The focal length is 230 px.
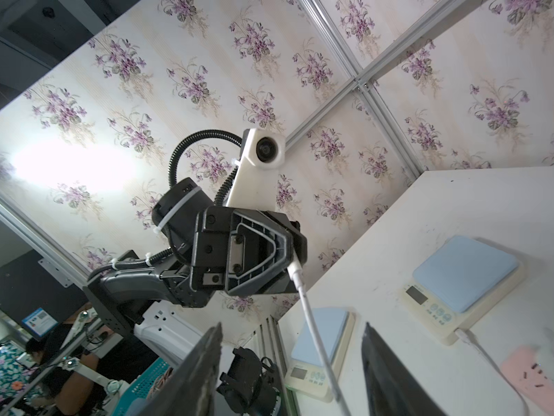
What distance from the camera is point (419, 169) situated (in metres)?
0.833

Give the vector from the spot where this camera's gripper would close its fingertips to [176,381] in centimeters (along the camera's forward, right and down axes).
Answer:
(-2.6, -3.4, -0.3)

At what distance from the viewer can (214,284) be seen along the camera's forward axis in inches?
7.95

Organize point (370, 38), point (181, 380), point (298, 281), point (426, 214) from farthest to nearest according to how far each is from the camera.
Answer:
1. point (370, 38)
2. point (426, 214)
3. point (298, 281)
4. point (181, 380)

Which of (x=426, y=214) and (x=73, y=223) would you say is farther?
(x=73, y=223)

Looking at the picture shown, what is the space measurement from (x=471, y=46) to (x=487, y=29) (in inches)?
1.56

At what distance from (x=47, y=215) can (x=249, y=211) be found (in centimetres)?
79.9

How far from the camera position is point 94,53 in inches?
26.11

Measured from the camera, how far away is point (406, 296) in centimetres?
45.8

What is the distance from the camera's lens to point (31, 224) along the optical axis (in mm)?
686

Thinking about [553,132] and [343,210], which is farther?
[343,210]

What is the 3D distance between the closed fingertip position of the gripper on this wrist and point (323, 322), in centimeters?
50.9

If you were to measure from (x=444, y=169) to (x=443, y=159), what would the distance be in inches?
1.66

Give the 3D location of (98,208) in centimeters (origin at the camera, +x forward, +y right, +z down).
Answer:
(71.1, -52.1, 0.0)

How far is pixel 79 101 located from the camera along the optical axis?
67.1cm

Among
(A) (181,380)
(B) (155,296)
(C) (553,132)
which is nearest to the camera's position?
(A) (181,380)

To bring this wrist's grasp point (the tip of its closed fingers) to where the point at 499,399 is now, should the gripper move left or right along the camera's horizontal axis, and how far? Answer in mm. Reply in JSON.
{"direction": "right", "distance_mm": 270}

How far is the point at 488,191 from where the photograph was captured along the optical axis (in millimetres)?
523

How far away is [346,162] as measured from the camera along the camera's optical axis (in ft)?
2.685

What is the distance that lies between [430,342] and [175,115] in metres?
0.803

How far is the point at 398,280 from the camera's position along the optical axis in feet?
1.725

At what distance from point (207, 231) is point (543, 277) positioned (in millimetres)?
484

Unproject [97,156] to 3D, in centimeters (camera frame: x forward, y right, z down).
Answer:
(69.4, -51.1, -13.8)

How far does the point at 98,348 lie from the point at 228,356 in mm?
587

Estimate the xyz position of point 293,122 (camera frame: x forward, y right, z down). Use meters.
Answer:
(0.770, 0.059, -0.264)

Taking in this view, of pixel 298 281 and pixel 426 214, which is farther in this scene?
pixel 426 214

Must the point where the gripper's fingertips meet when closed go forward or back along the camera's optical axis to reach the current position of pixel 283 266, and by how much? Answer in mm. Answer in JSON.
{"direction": "forward", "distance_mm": 52}
